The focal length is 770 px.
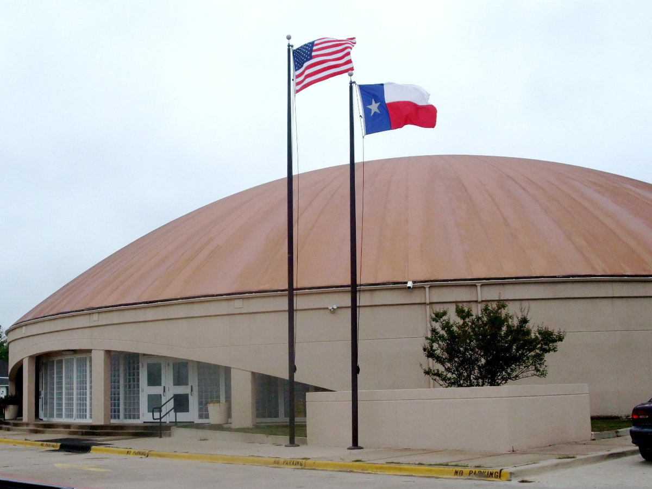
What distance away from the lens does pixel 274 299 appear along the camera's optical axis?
2359 cm

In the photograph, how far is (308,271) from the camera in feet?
78.7

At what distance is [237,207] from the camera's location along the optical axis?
1230 inches

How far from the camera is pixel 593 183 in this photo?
29.4m

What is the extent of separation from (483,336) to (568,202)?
11.0m

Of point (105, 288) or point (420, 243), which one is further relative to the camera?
point (105, 288)

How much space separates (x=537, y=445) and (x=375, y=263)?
902cm

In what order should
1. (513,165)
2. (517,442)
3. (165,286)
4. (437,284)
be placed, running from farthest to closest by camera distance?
(513,165)
(165,286)
(437,284)
(517,442)

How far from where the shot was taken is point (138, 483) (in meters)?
12.8

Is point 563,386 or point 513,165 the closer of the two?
point 563,386

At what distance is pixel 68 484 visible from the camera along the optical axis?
12719mm

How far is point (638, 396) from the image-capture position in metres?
21.8

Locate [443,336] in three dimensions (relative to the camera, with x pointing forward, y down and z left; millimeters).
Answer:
(18047, 2145, -2743)

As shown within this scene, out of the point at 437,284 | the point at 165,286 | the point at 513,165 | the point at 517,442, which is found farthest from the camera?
the point at 513,165

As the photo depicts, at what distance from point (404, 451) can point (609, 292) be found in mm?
9412

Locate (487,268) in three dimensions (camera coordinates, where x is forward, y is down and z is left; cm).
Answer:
(2256, 69, -473)

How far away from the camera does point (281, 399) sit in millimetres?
24406

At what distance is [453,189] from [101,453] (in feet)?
48.5

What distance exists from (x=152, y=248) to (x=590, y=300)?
56.1 feet

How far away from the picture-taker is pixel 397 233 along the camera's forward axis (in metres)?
24.7

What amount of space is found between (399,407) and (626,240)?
11.2m

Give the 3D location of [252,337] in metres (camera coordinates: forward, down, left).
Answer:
(23.69, 2.85, 2.26)

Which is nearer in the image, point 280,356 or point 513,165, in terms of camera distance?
point 280,356
